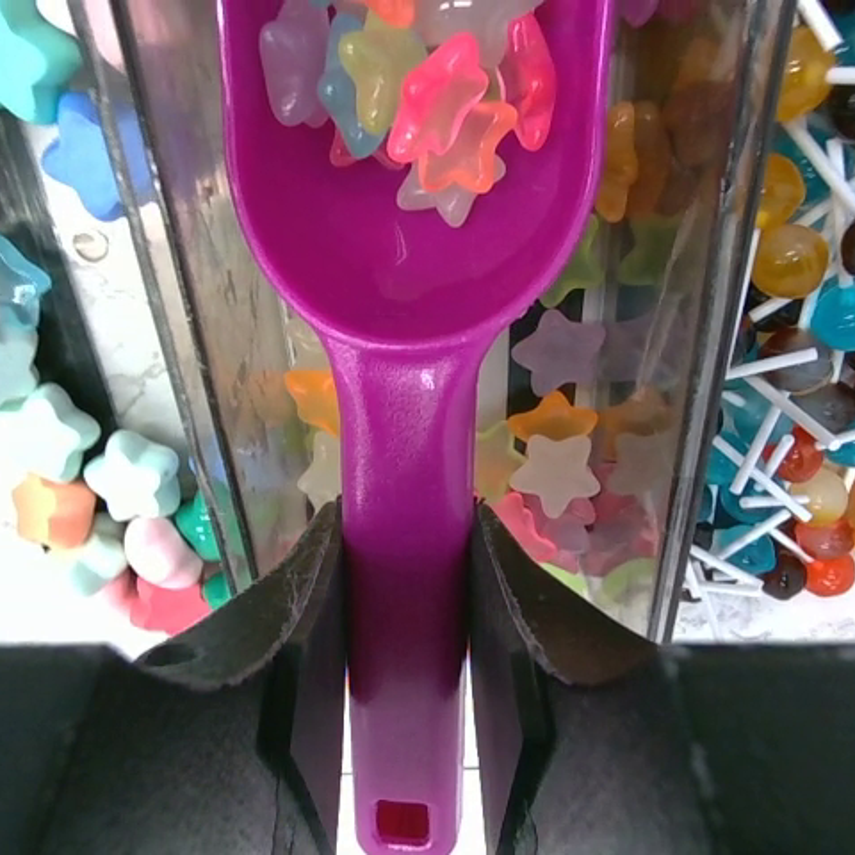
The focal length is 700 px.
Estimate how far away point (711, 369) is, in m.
0.11
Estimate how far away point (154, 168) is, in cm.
9.1
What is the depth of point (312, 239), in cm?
10.7
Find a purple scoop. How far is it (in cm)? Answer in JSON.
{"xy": [408, 294], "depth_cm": 10.7}
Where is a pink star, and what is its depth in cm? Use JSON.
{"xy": [444, 88], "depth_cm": 9.8}
